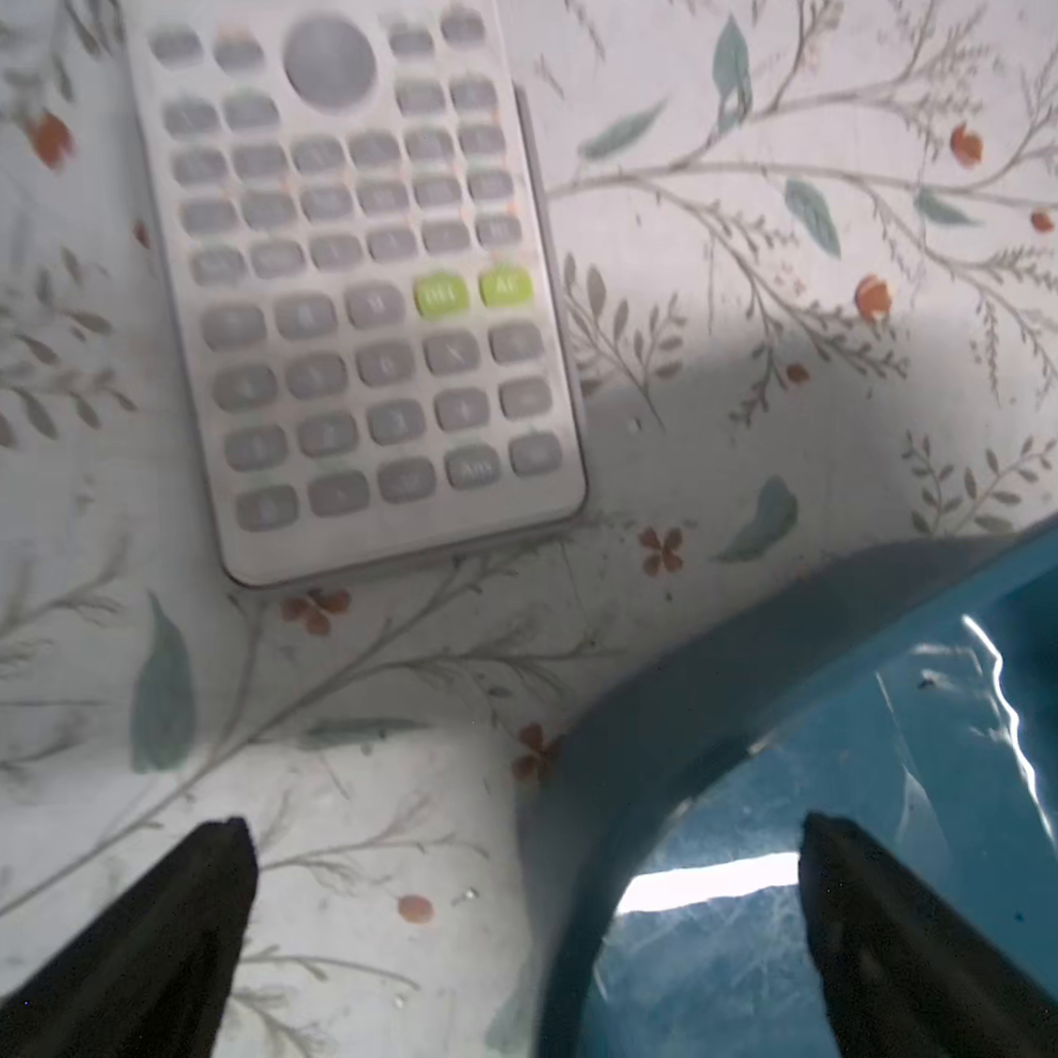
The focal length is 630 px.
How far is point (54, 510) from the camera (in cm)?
13.0
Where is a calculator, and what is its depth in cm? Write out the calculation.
Pixel: (367, 275)
Edge pixels: (166, 264), (533, 193)
Apparent size = sqrt((533 - 166)^2 + (264 - 193)^2) = 374 px
Actual size ≈ 7.5 cm
Distance from the camera = focal length * actual size / apparent size = 630 * 7.5 / 374 = 12.6 cm
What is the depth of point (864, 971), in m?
0.078
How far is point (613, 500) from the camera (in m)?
0.153
